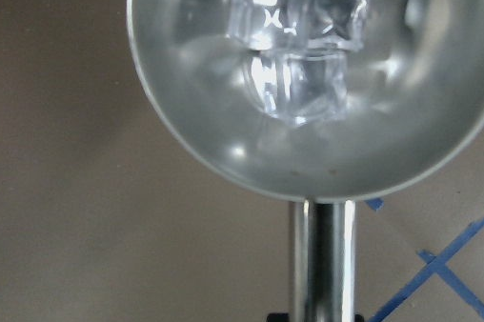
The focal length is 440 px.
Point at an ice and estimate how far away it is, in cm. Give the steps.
Location: (301, 89)
Edge pixels: (255, 88), (345, 88)
Size in pixels = 345 − 255 = 90 px
True size ≈ 2.5 cm
Depth = focal length × true size ÷ size in pixels = 440 × 2.5 ÷ 90 = 12.2 cm
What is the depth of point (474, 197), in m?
0.347
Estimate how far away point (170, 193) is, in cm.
30.9
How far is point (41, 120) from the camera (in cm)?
28.6
